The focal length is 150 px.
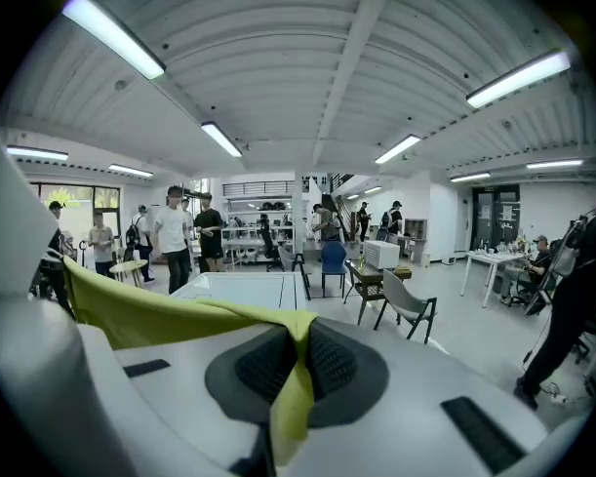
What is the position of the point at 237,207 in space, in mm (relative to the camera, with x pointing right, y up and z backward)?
(-2136, 1114, -5008)

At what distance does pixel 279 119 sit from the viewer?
2475mm

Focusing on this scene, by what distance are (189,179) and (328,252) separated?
18.528 ft

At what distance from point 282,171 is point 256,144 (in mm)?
1482

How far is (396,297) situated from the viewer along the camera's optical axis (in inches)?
45.41

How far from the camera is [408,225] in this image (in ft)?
16.558

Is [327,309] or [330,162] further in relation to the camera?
[330,162]

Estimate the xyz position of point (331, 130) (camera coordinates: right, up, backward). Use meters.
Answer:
(0.730, 2.422, -2.874)

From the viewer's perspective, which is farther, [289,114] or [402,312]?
[289,114]

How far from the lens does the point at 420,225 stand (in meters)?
4.416

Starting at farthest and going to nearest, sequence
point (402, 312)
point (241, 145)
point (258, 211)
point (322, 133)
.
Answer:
point (258, 211), point (241, 145), point (322, 133), point (402, 312)

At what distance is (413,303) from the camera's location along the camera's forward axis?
1.020 m

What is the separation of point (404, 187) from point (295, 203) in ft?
14.780

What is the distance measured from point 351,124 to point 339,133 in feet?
1.343

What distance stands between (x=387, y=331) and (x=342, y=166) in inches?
194.52

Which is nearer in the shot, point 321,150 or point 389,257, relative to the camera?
point 389,257

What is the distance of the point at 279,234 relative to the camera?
4940 millimetres

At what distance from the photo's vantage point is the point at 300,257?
295.4 cm

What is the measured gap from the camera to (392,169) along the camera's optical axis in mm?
4740

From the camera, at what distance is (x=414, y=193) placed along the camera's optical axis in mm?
4670

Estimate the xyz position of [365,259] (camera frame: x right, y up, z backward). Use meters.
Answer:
(1.006, -0.317, -2.091)

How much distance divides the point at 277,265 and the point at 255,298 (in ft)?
11.655

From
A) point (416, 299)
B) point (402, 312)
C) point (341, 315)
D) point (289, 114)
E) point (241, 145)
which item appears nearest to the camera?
point (416, 299)
